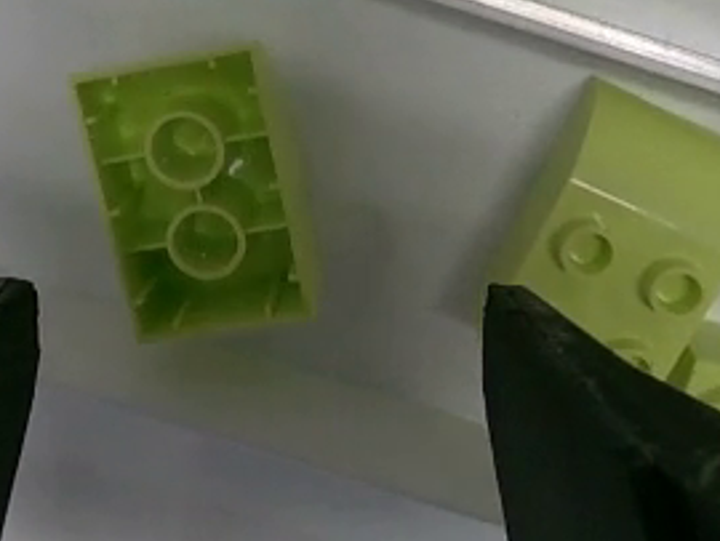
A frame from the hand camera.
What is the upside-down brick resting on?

A pale grey surface

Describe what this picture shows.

Lime green toy bricks lie on a pale grey surface, one of them upside down, with the dark fingers of a gripper at the edges of the view.

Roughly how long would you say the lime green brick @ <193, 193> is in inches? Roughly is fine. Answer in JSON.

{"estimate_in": 2}

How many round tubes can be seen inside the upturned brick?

There are two round tubes inside it.

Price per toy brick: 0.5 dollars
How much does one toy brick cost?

One toy brick costs 0.5 dollars.

